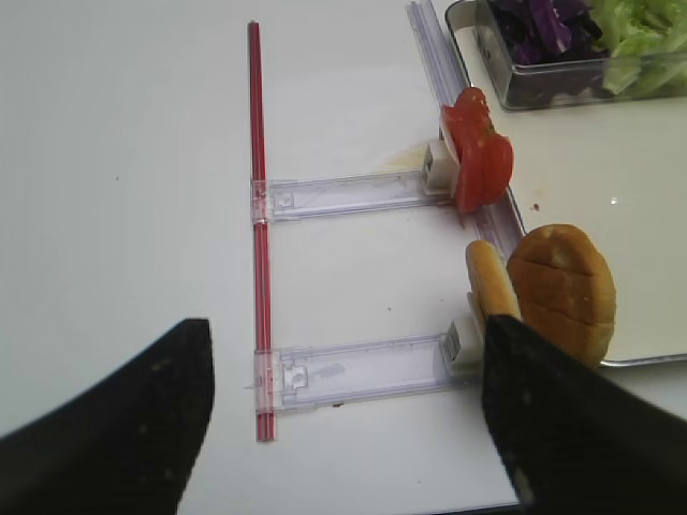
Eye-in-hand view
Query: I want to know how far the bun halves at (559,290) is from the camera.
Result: 28.4 cm
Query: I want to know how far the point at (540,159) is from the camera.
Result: 42.5 cm
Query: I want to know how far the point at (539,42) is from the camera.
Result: 44.9 cm
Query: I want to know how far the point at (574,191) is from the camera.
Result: 40.7 cm
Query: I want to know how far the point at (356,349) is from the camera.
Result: 34.2 cm
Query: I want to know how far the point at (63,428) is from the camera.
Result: 7.3 cm
